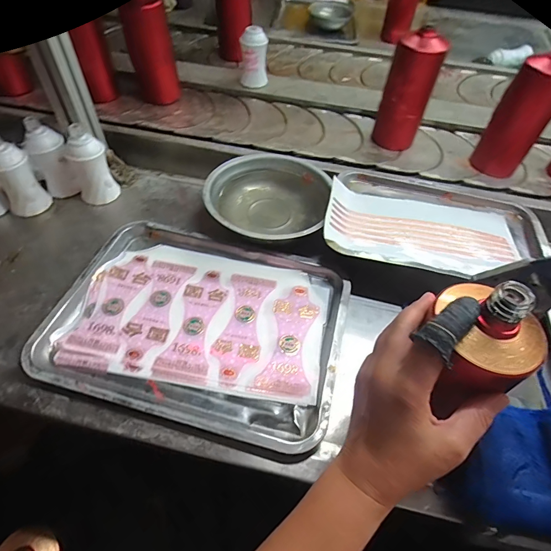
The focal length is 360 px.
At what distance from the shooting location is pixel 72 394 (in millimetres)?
382

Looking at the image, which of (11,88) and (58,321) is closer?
(58,321)

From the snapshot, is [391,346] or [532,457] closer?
[391,346]

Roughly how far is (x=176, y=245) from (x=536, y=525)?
0.507 m

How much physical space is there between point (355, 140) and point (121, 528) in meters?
0.931

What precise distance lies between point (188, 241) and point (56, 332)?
0.205m

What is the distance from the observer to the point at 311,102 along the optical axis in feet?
2.557

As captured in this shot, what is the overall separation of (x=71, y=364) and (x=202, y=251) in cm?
21.8

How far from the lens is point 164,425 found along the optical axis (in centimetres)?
37.5

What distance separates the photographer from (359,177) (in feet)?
1.955

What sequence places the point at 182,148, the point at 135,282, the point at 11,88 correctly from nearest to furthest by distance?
the point at 135,282, the point at 182,148, the point at 11,88

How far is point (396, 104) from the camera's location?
0.654 metres

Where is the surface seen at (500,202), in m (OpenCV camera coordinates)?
(0.356, -0.115, 0.576)

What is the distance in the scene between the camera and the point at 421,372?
24.9cm

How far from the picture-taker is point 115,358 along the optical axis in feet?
1.381

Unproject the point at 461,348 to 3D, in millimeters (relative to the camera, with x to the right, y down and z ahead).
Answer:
(133, 52, 260)

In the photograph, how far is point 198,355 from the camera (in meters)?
0.430

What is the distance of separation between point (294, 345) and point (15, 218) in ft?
1.573

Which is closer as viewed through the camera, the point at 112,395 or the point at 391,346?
the point at 391,346

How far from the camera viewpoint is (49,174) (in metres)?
0.581

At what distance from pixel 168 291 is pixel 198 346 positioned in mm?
94

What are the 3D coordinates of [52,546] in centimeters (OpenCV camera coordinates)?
(-28.6, 34.8, 46.8)

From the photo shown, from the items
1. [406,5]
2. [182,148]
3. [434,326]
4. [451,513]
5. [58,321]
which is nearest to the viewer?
[434,326]
